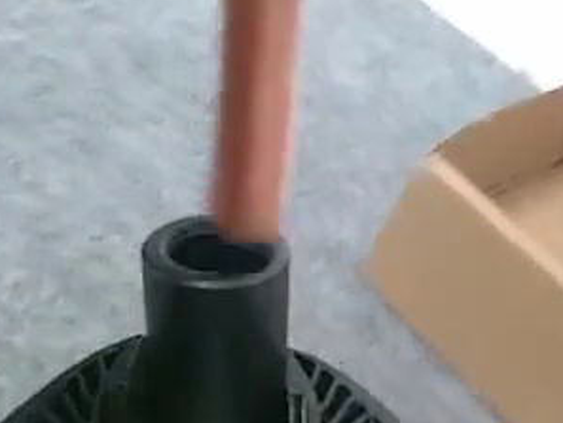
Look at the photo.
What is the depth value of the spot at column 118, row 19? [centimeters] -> 42.7 cm
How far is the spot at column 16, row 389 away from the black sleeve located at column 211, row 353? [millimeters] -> 179 mm
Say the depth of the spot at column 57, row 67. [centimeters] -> 38.8 cm
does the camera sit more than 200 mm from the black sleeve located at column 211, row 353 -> no
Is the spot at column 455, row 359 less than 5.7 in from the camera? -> no
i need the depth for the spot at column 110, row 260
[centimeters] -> 32.0 cm
